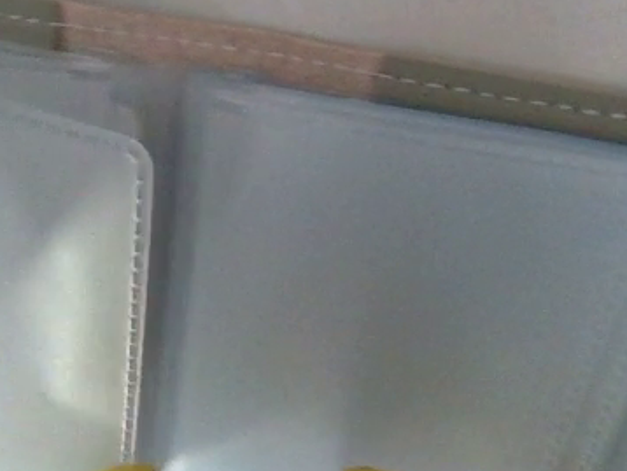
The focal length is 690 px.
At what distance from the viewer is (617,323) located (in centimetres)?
9.6

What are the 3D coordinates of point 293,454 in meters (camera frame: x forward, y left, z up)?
(0.110, 0.003, -0.035)

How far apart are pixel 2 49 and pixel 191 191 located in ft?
0.116

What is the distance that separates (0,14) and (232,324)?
5.7 cm

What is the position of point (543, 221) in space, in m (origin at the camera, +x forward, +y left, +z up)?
(0.094, -0.030, 0.002)

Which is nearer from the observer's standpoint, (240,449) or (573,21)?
(573,21)

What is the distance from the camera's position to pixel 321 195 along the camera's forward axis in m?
0.097

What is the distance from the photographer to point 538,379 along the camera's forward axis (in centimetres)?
10.0

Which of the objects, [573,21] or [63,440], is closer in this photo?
[573,21]

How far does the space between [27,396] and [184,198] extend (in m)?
0.047

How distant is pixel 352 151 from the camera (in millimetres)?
95

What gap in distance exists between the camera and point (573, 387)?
3.93 inches

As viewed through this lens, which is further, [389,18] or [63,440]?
[63,440]

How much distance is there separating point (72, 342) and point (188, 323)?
2.0cm

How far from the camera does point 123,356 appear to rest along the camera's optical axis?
0.355ft

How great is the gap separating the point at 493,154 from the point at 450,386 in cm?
3.4

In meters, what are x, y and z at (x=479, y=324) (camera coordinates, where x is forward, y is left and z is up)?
(0.099, -0.023, -0.013)

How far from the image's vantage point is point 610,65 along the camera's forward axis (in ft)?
0.285

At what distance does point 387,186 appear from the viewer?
0.096 m

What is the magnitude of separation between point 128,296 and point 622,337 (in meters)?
0.071

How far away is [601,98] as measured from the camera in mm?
88
